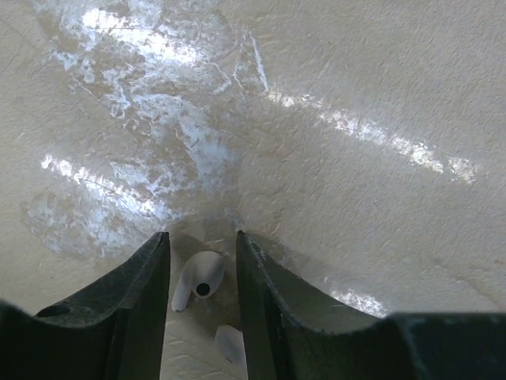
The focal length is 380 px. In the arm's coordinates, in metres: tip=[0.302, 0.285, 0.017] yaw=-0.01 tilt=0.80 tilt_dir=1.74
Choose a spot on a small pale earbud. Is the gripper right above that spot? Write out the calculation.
Small pale earbud: at (201, 278)
Spot straight below the gripper: (204, 238)
Offset right in the picture ≈ -0.001 m
Offset up in the picture ≈ -0.016 m
Picture right, in the arm's axes = (cos(yaw), sin(yaw)) = (cos(-0.01), sin(-0.01)) = (1.000, -0.010)
Picture up, in the arm's axes = (-sin(yaw), cos(yaw)) = (0.010, 1.000)
Move = offset right * picture right + offset up * picture up = -0.001 * (1.000, -0.010) + (-0.016) * (0.010, 1.000) = (-0.001, -0.016) m
Goal = tip + move = (0.302, 0.285) + (-0.001, -0.016) = (0.301, 0.269) m
Distance to move = sqrt((-0.001)^2 + (-0.016)^2) = 0.016 m
Lined up (within 0.02 m)? 0.016 < 0.02, so yes
